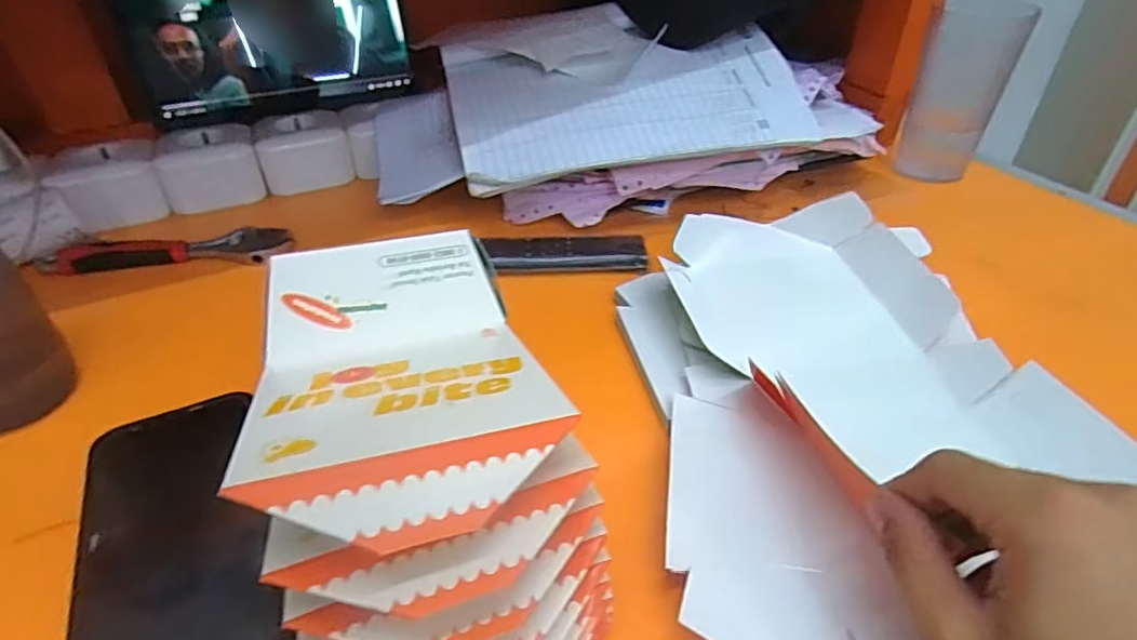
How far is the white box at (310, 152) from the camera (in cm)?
60.1
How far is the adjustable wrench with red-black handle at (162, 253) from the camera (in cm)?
49.5
